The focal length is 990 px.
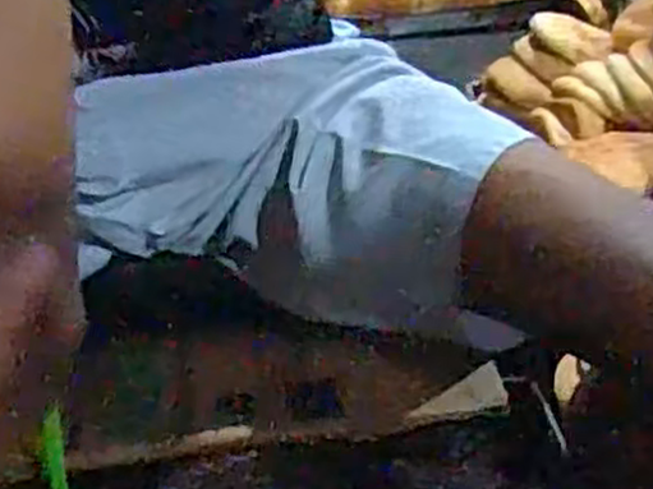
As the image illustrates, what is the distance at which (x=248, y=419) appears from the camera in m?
0.691

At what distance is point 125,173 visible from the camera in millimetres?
704

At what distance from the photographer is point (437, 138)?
0.647m

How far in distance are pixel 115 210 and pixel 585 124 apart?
54.1cm

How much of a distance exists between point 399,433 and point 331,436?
0.157 ft

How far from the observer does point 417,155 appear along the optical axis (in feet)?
2.088

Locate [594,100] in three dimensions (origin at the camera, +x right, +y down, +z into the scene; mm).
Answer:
(285, -153, 1046)

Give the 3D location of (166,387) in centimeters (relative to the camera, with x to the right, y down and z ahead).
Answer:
(-11.9, 10.7, 73.7)

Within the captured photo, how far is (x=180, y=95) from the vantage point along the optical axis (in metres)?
0.691

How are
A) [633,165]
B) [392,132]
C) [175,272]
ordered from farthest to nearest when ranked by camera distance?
[633,165] > [175,272] > [392,132]

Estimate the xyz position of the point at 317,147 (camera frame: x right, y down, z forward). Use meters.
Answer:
(-0.006, -0.066, 0.674)

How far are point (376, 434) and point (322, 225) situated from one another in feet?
0.499

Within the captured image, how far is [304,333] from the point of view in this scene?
717 mm

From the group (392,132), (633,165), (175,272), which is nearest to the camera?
(392,132)

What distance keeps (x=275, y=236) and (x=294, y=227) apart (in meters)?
0.030

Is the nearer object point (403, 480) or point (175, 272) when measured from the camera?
point (403, 480)

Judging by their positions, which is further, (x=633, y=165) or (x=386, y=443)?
(x=633, y=165)

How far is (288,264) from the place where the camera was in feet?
2.354

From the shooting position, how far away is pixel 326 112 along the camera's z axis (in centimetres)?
68.4

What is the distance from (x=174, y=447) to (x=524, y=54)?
0.757 metres

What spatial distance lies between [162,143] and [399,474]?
286mm

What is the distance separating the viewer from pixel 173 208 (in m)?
0.739

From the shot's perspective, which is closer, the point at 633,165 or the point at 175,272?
the point at 175,272
